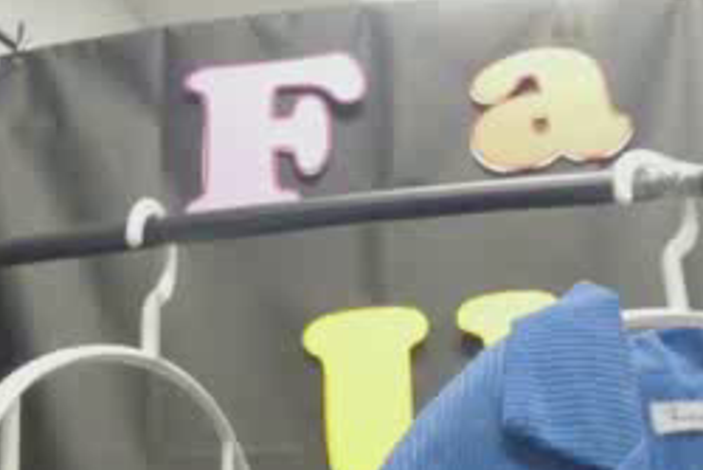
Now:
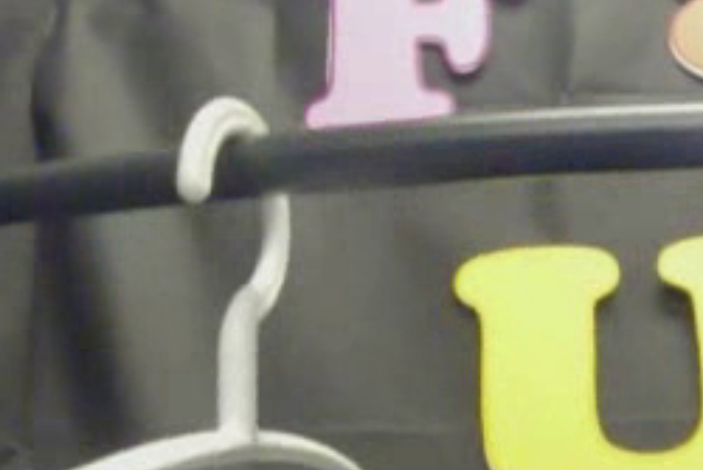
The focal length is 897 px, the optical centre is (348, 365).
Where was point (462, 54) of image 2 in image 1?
[308, 160]
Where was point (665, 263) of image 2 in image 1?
[463, 315]
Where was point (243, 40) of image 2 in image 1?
[135, 149]
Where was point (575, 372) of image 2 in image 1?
[396, 403]
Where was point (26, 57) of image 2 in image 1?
out of view
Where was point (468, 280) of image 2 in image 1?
[312, 335]
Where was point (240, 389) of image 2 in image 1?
[155, 343]
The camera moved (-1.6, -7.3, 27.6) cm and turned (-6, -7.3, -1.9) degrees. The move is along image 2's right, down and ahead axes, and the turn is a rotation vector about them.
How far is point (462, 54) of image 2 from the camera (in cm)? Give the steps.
In image 1: (308, 160)
Lens distortion: too large to triangulate
Depth ≈ 96.2 cm
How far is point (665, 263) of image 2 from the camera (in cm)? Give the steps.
In image 1: (463, 315)
Lens distortion: too large to triangulate
Depth ≈ 85.4 cm
